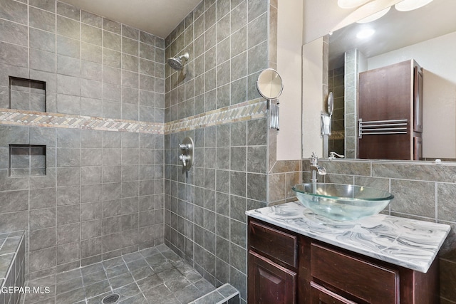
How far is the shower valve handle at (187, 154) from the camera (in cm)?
224.4
